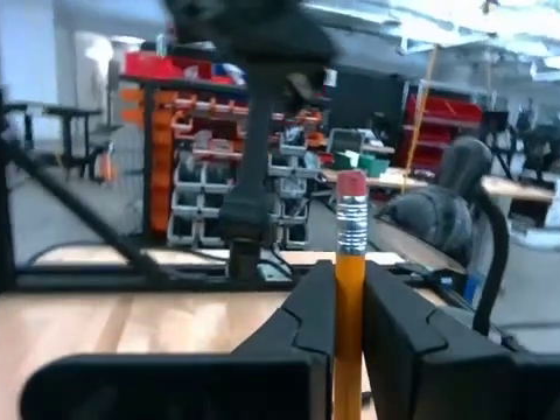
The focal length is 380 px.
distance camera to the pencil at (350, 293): 0.09 m
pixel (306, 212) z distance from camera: 2.37 m
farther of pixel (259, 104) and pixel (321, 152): pixel (321, 152)
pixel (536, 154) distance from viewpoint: 4.00 m
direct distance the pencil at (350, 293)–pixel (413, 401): 0.03 m
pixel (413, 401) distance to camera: 0.06 m
